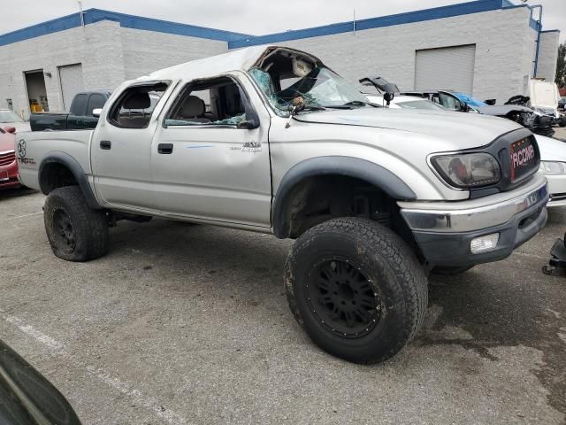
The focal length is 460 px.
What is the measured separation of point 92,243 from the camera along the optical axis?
4.71m

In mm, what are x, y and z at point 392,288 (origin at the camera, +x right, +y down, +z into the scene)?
(607, 420, 2559)

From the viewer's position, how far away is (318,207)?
3334mm

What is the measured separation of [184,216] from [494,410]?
2.57 m

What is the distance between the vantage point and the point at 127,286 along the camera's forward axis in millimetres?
4195

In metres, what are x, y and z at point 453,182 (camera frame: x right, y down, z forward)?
(0.91, -0.16, 2.47)

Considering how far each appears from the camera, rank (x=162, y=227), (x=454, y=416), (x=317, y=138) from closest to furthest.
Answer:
(x=454, y=416) → (x=317, y=138) → (x=162, y=227)

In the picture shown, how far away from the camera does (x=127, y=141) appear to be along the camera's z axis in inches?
157

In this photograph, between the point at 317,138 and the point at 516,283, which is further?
the point at 516,283

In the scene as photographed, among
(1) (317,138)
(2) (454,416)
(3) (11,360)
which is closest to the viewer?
(3) (11,360)

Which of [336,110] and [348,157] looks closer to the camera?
[348,157]

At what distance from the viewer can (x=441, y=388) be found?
8.55 feet

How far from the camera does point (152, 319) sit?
3.55 metres

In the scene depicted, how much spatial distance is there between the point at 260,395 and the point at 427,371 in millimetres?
1018

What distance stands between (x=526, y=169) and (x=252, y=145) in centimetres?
179

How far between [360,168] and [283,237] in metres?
0.86

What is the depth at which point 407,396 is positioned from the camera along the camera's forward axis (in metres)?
2.55

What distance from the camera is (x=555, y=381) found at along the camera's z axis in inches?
104

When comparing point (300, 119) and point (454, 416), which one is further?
point (300, 119)

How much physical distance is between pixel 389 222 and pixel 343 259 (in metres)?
0.60

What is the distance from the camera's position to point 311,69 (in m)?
3.98

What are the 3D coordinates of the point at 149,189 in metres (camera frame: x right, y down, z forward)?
(-1.13, -0.19, 3.91)

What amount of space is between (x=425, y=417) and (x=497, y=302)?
1.63 m
